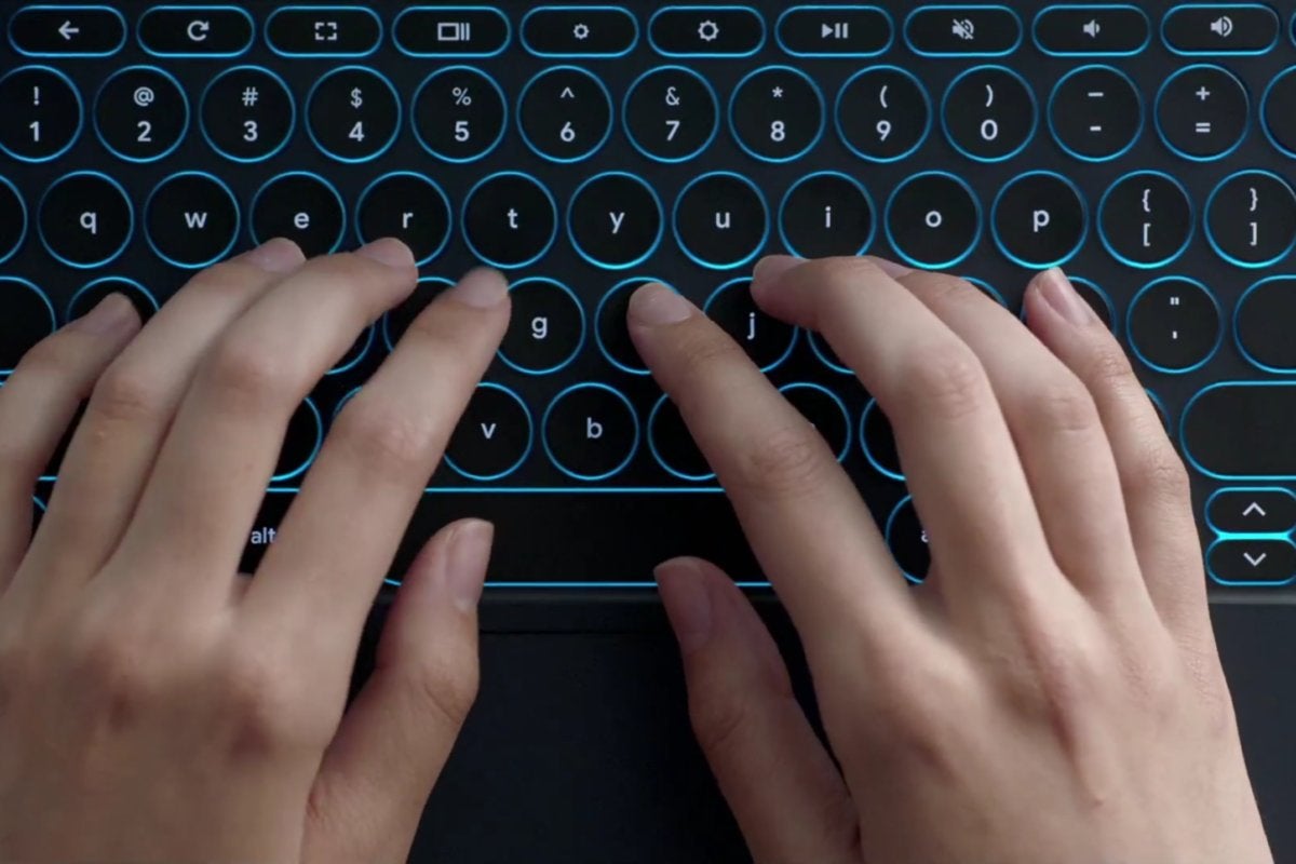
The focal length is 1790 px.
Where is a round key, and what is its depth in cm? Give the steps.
Pixel: (827, 216)
Edge pixels: (779, 219), (873, 214)
Size in pixels = √((873 - 779)² + (219 - 214)²) = 94 px
Physical size ≈ 1.7 cm
Depth = focal length × physical size / size in pixels = 1790 × 1.7 / 94 = 32.4 cm
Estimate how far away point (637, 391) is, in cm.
32.1
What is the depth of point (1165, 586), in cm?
30.5
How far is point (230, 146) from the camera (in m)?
0.323
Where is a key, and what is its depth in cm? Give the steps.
Pixel: (491, 435)
Edge pixels: (471, 480), (511, 390)
Size in pixels = √((511 - 471)² + (480 - 390)²) = 98 px
Physical size ≈ 1.8 cm
Depth = focal length × physical size / size in pixels = 1790 × 1.8 / 98 = 32.9 cm
